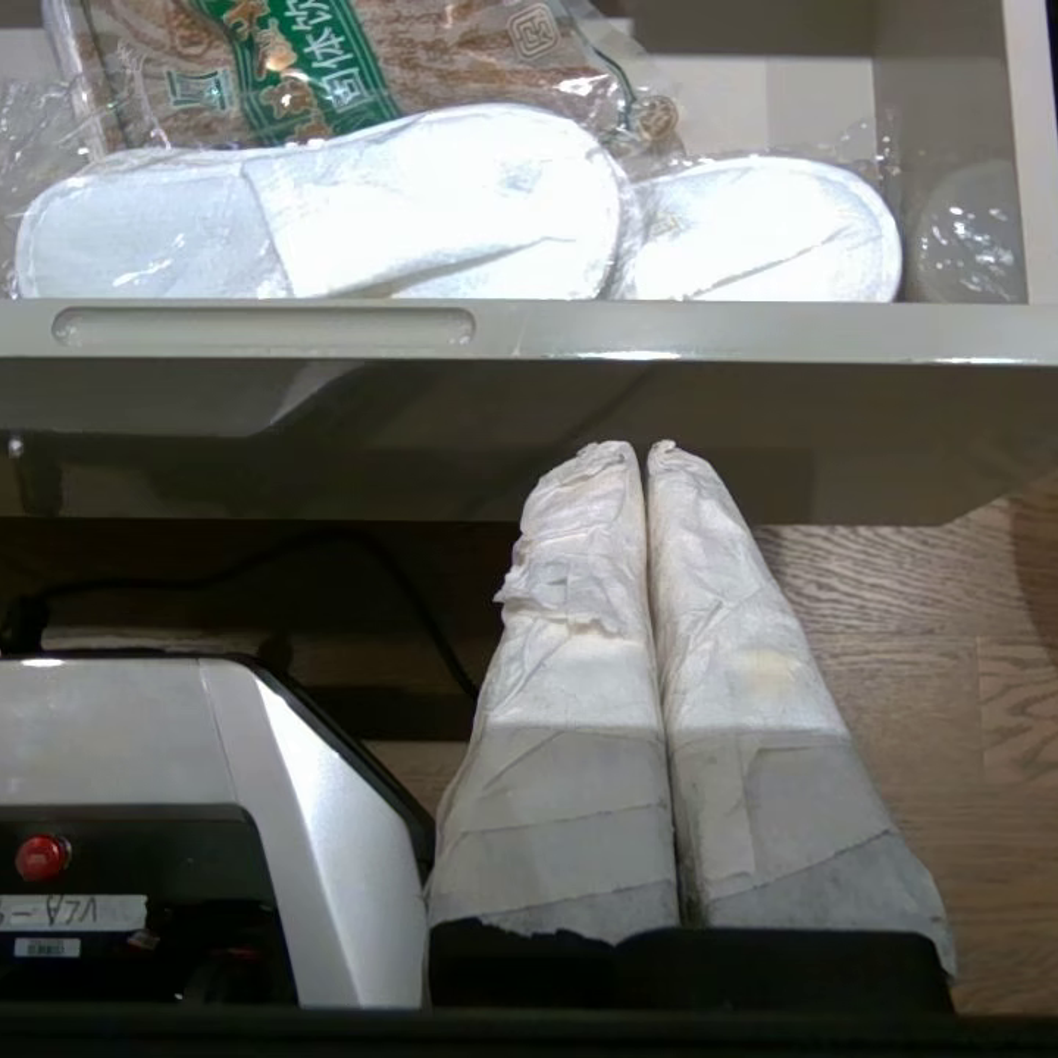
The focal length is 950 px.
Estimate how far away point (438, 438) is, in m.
0.341
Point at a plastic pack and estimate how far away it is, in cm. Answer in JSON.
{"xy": [203, 71], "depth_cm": 45.7}
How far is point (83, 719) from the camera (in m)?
0.583
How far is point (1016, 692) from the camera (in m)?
0.801
